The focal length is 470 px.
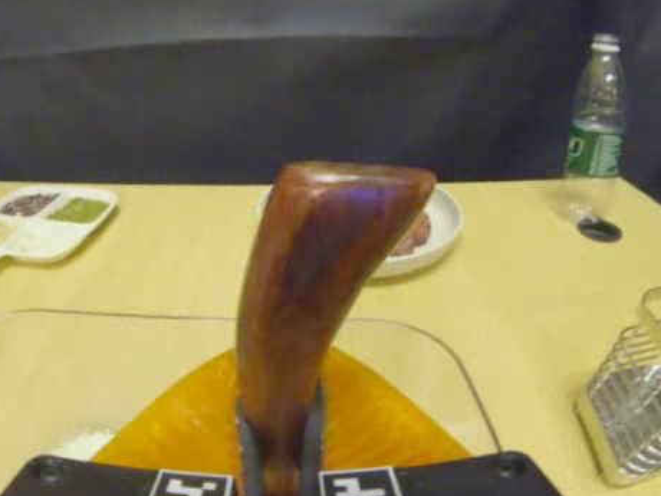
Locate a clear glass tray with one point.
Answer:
(26, 373)

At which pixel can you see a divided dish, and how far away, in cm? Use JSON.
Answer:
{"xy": [38, 222], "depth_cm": 44.1}

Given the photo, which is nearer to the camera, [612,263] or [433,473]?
[433,473]

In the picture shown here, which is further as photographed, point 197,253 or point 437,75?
point 437,75

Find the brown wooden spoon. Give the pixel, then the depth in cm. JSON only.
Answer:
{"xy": [326, 272], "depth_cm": 8.2}

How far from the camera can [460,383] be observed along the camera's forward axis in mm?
301

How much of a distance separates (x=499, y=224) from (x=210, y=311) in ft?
1.11

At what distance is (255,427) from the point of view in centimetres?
9.9

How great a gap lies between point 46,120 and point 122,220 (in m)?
0.27

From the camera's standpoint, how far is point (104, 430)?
0.23 meters

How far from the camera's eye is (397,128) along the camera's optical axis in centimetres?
67.3

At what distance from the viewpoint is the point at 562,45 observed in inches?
24.88

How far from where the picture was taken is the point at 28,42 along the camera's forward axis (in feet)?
1.65

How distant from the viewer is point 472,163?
2.383 feet

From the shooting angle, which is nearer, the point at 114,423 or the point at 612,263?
the point at 114,423

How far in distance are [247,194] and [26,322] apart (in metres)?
0.32

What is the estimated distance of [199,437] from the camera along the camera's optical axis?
0.10 m

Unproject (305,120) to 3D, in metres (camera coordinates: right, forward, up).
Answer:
(-0.034, 0.642, 0.208)

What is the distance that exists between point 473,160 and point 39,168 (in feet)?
2.30

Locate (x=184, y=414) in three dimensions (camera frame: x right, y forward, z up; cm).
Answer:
(-3.4, 10.4, -4.8)

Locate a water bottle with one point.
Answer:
(595, 121)
